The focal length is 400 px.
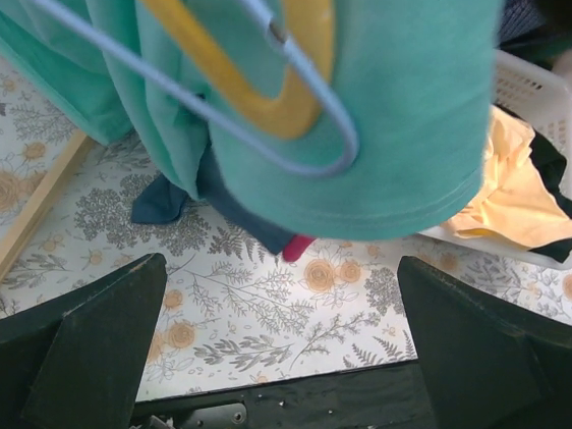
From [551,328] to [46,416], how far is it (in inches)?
4.04

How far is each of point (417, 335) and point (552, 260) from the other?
1.368ft

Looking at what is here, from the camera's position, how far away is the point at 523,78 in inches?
20.90

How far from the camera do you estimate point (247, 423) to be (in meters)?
0.431

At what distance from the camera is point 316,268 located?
1.605ft

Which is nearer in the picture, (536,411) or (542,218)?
(536,411)

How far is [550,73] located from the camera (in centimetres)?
52.7

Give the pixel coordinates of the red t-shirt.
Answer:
[298,245]

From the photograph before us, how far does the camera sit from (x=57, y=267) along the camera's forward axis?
0.413m

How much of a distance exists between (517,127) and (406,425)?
1.232 ft

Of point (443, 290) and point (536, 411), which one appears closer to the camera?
point (536, 411)

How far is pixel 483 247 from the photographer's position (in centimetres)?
43.0

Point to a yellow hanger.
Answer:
(273,101)

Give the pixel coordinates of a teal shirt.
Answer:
[405,121]

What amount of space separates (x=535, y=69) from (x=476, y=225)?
10.15 inches

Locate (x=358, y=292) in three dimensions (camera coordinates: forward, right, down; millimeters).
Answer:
(498, 91, 98)

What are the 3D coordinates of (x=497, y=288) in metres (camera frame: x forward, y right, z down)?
(0.557, 0.297, 0.104)

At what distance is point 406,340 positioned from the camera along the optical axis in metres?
0.502

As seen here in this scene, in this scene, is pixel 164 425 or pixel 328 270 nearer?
pixel 164 425

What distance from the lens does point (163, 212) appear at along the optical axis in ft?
1.467
